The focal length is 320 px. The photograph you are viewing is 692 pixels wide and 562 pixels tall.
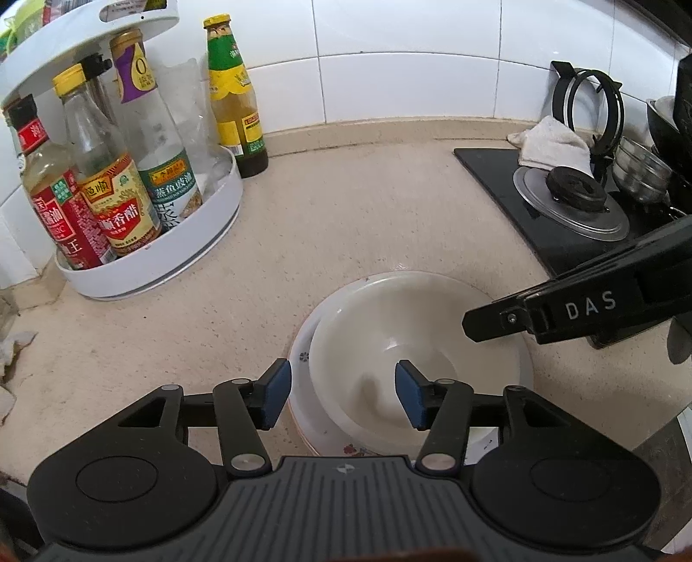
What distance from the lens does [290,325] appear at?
283mm

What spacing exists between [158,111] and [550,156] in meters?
0.578

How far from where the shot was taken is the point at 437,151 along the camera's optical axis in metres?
0.498

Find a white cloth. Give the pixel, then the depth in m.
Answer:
[549, 143], 0.459 m

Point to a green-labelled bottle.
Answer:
(234, 95)

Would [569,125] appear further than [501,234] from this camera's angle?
Yes

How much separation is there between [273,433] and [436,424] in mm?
176

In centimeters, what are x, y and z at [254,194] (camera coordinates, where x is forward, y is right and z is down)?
(44.1, -12.8, -13.8)

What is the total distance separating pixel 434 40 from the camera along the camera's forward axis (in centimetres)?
40.4

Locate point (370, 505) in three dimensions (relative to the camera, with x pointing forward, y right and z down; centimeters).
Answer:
(4.8, 0.5, 3.8)

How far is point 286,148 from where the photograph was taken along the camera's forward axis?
1.701 feet

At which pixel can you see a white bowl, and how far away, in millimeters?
(415,329), 206 millimeters

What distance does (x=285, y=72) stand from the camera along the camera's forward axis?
0.430 m

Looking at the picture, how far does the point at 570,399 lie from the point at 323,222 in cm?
32.3

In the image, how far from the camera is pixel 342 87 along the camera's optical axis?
1.515 ft

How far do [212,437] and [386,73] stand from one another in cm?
55.9

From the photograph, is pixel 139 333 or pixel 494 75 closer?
pixel 139 333

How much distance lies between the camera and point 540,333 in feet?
0.350

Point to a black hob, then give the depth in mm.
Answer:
(534,229), 338 mm

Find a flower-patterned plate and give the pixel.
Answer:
(303, 359)

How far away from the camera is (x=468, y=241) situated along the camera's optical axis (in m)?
0.340

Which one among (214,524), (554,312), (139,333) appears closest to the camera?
(214,524)
